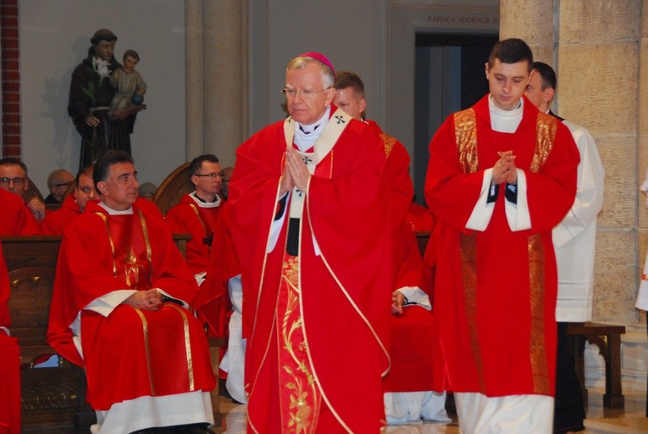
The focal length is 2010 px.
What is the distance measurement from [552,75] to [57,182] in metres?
7.96

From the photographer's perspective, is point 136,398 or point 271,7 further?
point 271,7

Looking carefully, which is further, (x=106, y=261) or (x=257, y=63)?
(x=257, y=63)

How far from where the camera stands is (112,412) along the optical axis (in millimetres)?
10866

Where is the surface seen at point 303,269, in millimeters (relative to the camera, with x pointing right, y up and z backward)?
(-88, -230, -8717)

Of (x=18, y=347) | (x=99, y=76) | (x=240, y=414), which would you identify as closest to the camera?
(x=18, y=347)

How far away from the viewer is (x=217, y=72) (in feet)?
71.3

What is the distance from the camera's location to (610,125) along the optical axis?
13.3m

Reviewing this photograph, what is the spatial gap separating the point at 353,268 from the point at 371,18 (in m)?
15.6

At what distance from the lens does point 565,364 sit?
1077cm

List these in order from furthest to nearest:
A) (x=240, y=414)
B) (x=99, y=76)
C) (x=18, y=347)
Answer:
(x=99, y=76), (x=240, y=414), (x=18, y=347)

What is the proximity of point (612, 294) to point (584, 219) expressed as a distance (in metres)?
3.06

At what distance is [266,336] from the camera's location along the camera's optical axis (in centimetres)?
879

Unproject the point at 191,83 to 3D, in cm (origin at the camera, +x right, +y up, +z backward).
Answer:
(-145, 147, -2212)

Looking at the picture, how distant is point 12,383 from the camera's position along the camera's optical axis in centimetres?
1032

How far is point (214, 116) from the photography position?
71.2ft

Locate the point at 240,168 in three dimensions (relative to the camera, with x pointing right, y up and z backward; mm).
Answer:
(-378, 222, -9148)

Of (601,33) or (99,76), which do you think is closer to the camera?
(601,33)

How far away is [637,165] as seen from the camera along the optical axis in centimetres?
1338

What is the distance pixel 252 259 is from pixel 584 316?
7.17 feet

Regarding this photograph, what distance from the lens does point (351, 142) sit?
8.89 metres

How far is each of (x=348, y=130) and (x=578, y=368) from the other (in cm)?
458

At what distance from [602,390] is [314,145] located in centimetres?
501
